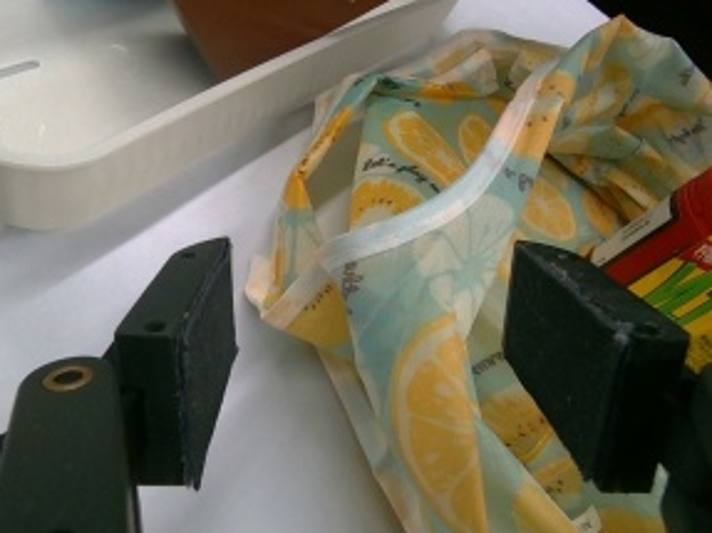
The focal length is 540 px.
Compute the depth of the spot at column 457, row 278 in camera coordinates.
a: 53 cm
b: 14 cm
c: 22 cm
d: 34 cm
b

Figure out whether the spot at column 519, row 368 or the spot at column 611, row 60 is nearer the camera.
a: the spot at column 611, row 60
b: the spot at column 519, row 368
b

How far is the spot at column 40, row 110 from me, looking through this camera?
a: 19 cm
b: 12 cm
a

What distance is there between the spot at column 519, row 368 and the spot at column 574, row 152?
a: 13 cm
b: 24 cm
b

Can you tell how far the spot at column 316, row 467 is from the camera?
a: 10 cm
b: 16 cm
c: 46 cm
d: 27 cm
b

